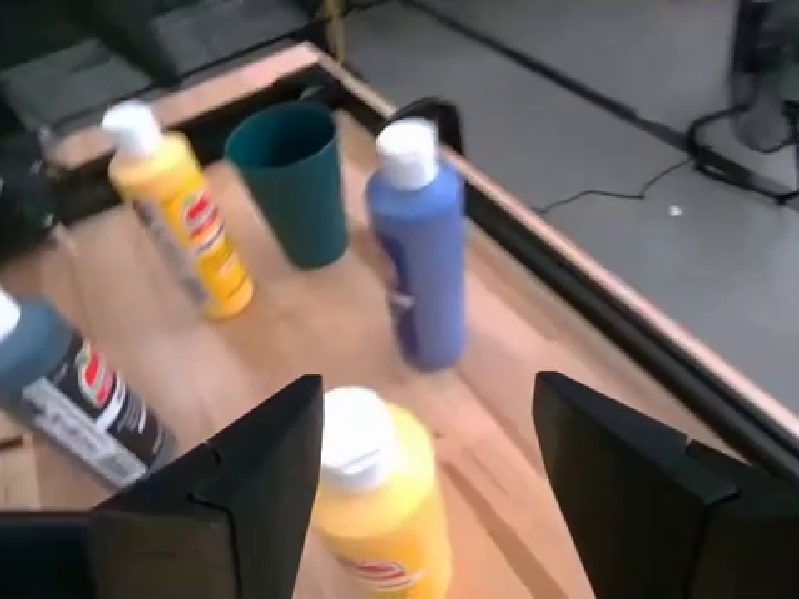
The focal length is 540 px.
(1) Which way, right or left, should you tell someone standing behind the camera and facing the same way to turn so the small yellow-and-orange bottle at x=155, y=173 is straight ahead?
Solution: left
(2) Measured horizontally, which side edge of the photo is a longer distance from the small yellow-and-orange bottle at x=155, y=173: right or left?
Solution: right
